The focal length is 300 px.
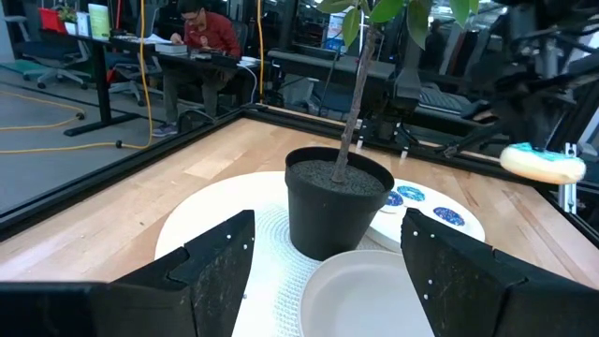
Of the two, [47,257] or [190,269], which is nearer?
[190,269]

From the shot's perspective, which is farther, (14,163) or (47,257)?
(14,163)

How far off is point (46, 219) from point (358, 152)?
56.5cm

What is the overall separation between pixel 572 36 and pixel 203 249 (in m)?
0.482

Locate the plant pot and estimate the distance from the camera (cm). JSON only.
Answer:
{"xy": [337, 201], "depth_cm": 29.0}

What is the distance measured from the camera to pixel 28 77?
329.7 centimetres

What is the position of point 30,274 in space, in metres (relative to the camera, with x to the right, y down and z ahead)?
(-0.240, 0.091, 0.265)

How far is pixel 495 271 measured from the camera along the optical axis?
0.065 m

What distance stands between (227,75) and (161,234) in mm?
1868

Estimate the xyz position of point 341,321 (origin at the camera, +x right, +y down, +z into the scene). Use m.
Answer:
(0.035, 0.134, 0.270)

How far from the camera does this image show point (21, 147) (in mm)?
2075

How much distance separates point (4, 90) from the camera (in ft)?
9.883

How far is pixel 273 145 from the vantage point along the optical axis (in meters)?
0.650

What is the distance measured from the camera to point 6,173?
70.09 inches

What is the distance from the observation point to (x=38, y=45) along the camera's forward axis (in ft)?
10.572

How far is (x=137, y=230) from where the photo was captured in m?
0.339

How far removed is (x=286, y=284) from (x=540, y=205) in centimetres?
57.7

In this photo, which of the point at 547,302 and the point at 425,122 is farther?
the point at 425,122
